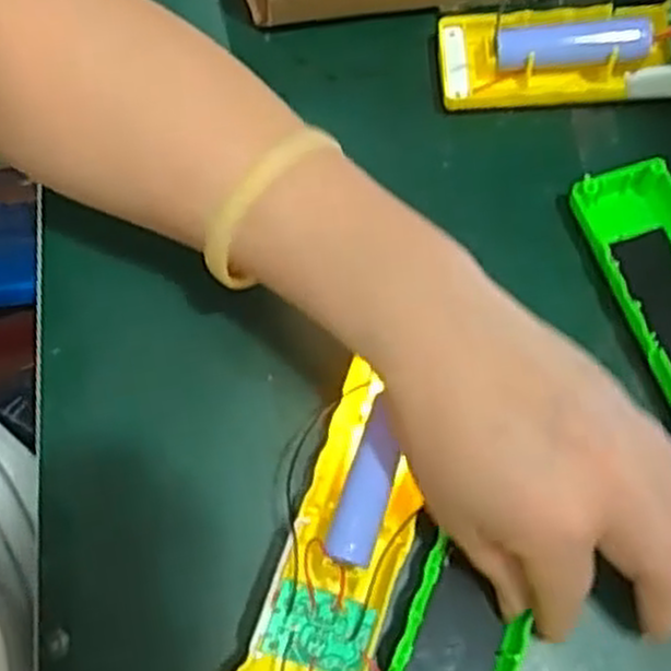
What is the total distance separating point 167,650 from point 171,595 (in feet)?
0.065

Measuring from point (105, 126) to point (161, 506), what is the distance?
14.5cm

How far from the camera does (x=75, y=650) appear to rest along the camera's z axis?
0.318 metres

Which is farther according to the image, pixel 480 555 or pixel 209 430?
pixel 209 430

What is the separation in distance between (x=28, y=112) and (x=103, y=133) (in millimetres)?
26

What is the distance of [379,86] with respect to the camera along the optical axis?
0.395 meters

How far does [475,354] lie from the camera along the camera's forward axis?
26.7 centimetres

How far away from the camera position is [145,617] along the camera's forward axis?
12.64 inches

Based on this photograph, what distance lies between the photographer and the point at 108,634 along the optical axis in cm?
32.0

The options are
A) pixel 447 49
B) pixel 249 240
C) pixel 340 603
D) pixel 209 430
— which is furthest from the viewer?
pixel 447 49

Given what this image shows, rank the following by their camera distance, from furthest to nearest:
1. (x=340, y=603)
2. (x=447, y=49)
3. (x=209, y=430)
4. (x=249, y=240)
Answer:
(x=447, y=49) > (x=209, y=430) > (x=340, y=603) > (x=249, y=240)

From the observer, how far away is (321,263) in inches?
10.74

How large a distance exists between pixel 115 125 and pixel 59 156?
25mm

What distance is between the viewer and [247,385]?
351 millimetres

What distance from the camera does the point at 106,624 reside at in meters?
0.321

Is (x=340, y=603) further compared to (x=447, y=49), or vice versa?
(x=447, y=49)

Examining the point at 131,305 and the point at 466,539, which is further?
the point at 131,305

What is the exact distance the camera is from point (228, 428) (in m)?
0.344

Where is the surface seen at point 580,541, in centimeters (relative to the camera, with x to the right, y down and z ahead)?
(7.4, 6.3, 26.0)

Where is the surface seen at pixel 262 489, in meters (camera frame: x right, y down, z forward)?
(-0.029, 0.060, 0.335)

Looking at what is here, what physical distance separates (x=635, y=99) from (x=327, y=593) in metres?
0.251

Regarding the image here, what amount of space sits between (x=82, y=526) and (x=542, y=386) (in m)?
0.186

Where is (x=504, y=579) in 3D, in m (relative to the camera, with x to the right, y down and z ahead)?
(0.057, 0.083, 0.292)
